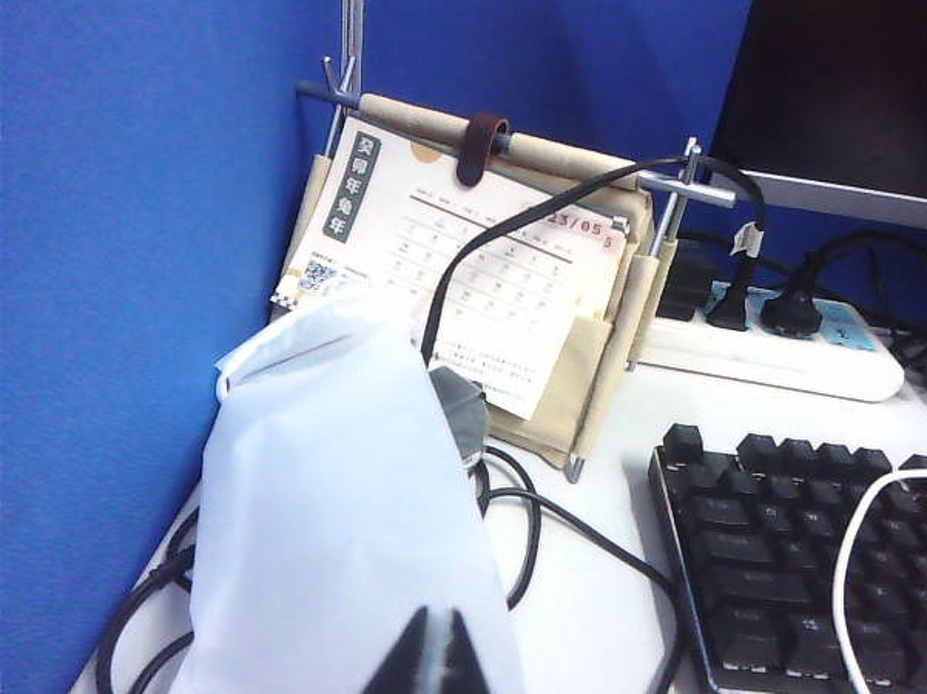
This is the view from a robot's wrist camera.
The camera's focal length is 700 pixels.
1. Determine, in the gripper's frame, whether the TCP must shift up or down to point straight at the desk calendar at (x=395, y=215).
Down.
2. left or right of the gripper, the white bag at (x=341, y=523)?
Left.
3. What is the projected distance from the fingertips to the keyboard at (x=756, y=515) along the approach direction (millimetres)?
~168 millimetres.
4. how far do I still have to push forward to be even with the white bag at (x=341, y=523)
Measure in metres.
~0.111 metres.
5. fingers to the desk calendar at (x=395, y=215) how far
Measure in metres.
~0.308 metres.
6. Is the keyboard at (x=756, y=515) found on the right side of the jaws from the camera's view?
Yes.
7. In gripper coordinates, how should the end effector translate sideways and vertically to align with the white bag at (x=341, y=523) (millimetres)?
47 millimetres to the left / 88 millimetres down.
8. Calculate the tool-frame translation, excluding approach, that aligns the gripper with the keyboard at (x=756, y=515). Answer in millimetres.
117 millimetres to the right / 137 millimetres down.
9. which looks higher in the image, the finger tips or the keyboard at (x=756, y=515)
The keyboard at (x=756, y=515).
